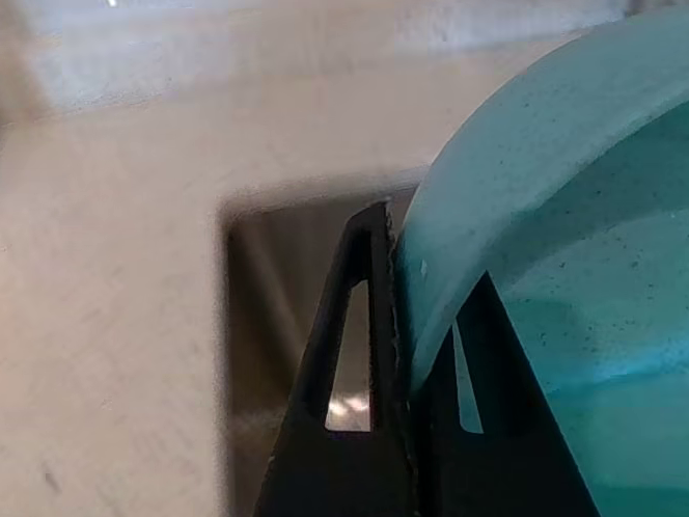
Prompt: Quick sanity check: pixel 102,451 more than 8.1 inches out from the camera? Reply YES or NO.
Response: YES

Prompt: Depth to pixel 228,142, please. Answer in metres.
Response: about 0.374 metres

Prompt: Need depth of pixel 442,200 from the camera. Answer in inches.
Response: about 4.1 inches

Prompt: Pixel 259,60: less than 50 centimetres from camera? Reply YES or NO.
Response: YES

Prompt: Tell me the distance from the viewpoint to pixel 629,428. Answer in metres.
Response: about 0.152 metres

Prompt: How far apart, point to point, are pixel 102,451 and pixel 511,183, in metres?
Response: about 0.222 metres

